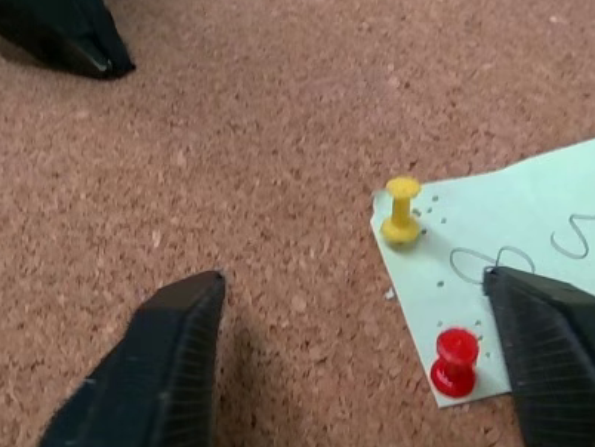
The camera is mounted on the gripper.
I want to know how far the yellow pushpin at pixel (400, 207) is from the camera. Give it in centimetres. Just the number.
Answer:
11.3
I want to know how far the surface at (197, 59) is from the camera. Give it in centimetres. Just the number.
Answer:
17.0
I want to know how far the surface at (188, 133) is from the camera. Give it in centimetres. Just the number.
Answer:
14.8
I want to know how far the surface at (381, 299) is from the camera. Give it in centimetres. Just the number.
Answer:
11.2
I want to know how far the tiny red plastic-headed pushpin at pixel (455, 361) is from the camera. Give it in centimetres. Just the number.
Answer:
9.1
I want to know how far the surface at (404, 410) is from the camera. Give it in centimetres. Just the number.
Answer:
9.7
